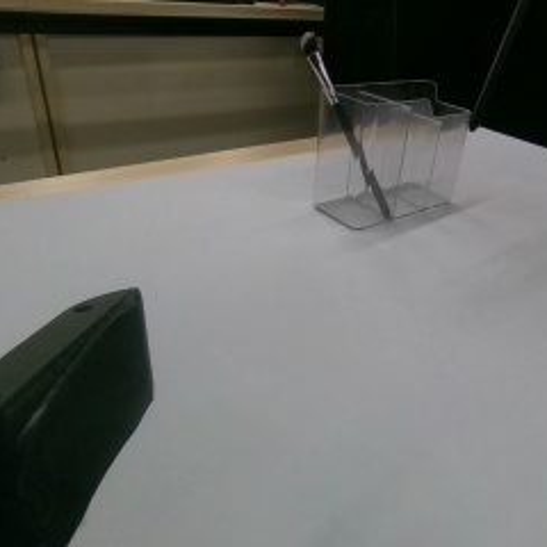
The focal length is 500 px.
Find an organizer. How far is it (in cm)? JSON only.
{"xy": [409, 126], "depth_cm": 37.9}
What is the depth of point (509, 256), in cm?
38.6
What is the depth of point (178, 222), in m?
0.386
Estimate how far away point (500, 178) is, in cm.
54.3
